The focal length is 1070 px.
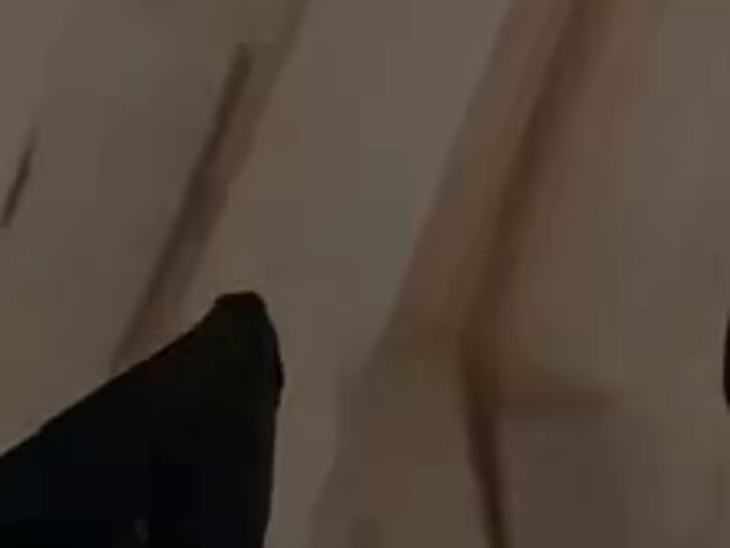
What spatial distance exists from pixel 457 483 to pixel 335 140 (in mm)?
79

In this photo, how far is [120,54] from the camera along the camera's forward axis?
0.244 metres

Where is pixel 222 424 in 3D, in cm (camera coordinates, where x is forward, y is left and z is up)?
(8.3, 1.1, -1.1)

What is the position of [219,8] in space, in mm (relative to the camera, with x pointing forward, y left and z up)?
(241, 33, 60)

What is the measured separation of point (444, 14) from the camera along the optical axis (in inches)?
9.22

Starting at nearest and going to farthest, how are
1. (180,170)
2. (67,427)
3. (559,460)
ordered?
1. (67,427)
2. (559,460)
3. (180,170)

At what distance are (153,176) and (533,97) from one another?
8.8 centimetres

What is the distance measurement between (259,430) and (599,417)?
0.141 metres

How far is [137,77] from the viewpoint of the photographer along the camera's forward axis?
0.802 feet

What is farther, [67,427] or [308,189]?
[308,189]

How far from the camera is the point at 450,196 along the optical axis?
0.779 feet

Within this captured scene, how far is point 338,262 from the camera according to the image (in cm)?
24.2

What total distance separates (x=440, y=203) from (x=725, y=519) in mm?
93

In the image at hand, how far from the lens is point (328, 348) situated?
0.800ft

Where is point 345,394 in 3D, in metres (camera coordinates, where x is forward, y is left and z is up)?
(0.244, 0.004, -0.027)

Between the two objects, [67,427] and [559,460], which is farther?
[559,460]

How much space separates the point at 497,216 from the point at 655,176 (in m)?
0.036

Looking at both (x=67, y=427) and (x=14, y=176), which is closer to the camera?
(x=67, y=427)

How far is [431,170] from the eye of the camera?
23.8 cm

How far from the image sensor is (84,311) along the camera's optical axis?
251mm

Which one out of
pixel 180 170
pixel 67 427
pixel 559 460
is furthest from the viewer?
pixel 180 170

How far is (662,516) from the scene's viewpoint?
23.8cm

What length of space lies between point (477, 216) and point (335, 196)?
0.032 m
